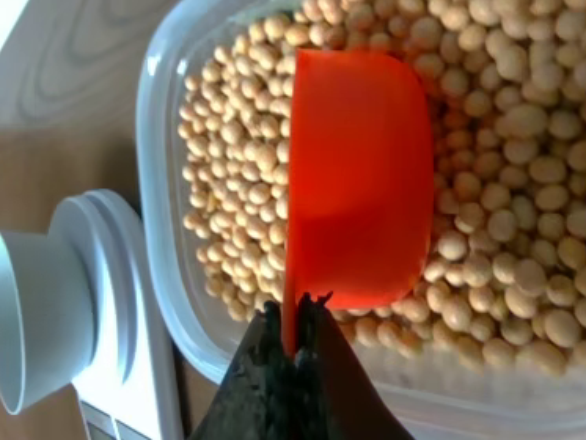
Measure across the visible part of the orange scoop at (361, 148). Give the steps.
True span ≈ 5.7 cm
Endpoints: (355, 306), (366, 52)
Span in the image = √((366 − 355)² + (306 − 52)²) = 254 px
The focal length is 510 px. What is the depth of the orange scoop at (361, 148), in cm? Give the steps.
Depth = focal length × true span / span in the image = 510 × 5.7 / 254 = 11.4 cm
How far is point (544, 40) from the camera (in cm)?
9.8
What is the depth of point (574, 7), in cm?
9.2
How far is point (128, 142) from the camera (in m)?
0.369
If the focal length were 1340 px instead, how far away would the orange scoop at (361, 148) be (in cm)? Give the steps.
Depth = focal length × true span / span in the image = 1340 × 5.7 / 254 = 30.1 cm
